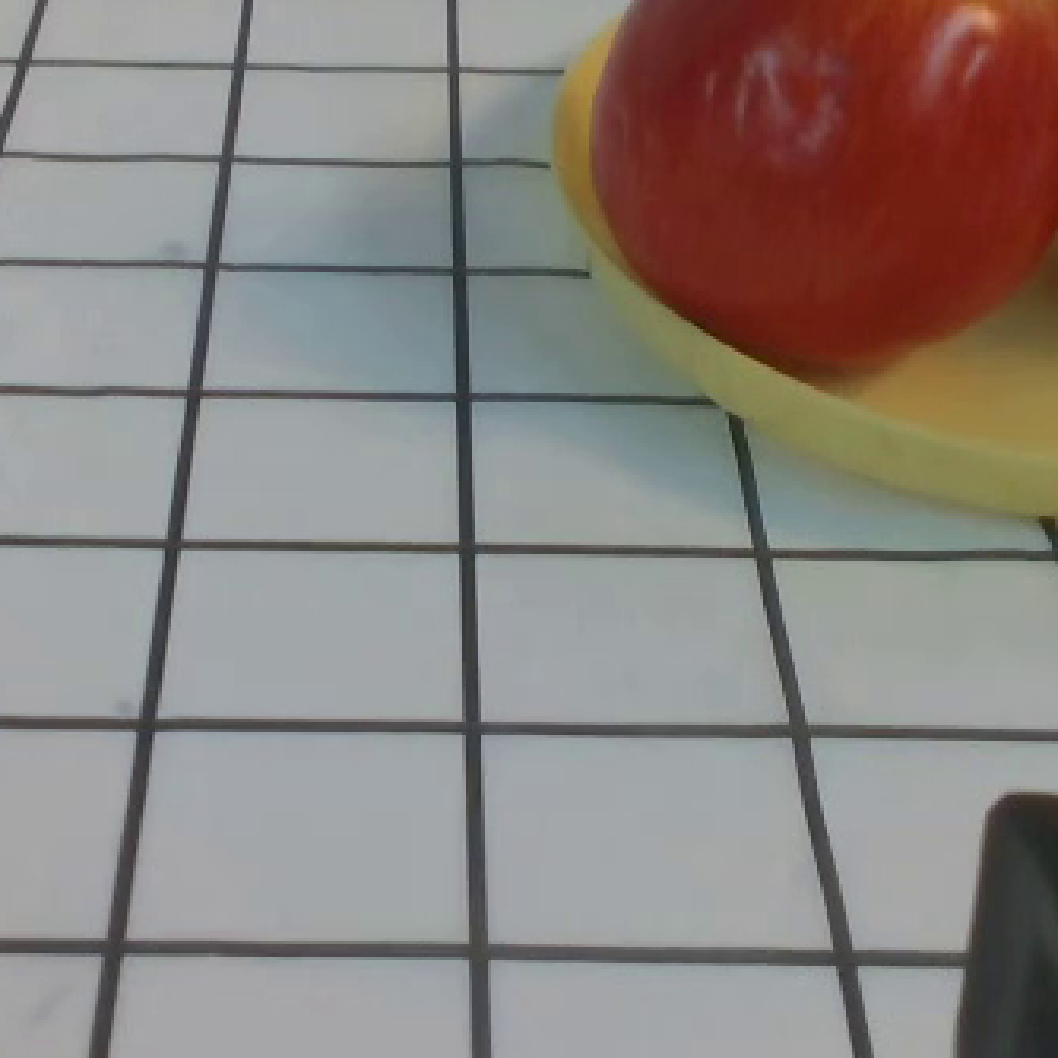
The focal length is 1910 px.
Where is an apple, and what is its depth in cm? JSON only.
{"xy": [844, 96], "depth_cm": 29.4}
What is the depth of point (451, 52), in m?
0.437
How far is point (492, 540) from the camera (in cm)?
31.5
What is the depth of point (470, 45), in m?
0.440
